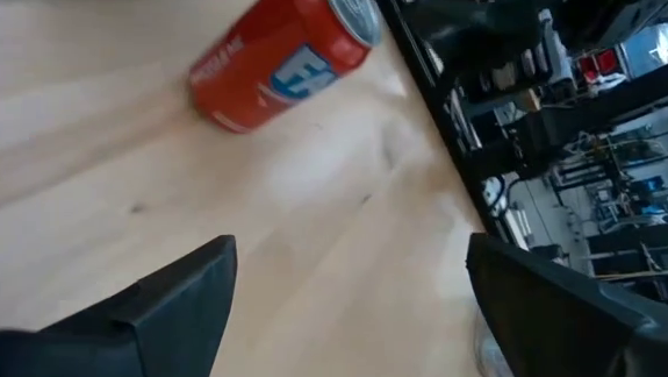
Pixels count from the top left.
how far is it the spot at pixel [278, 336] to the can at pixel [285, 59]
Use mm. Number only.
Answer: 178
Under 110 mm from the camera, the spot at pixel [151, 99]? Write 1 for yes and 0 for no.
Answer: 0
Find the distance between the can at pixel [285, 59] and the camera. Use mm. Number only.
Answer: 209
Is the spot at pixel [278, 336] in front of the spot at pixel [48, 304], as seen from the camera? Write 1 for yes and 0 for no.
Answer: 0
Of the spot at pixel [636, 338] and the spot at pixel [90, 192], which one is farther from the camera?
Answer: spot at pixel [90, 192]
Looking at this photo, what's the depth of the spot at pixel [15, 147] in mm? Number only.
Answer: 167
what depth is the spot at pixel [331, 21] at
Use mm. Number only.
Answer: 191
